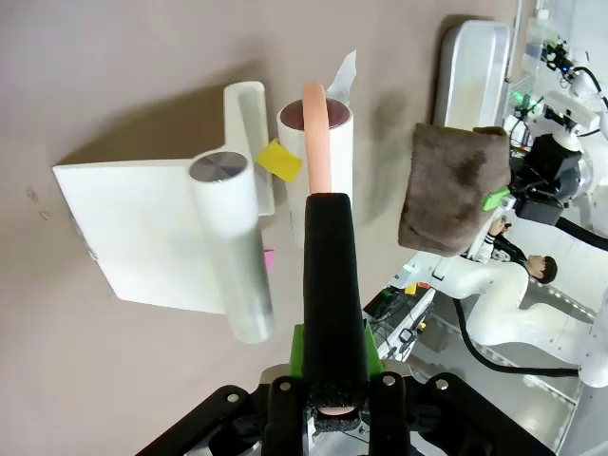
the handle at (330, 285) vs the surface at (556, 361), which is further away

the surface at (556, 361)

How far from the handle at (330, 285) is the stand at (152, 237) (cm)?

approx. 9.8 centimetres

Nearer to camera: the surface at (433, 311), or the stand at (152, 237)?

the stand at (152, 237)

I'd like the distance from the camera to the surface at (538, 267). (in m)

approx. 2.374 metres

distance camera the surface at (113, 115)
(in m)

approx. 0.157 metres

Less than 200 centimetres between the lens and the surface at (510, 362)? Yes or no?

no

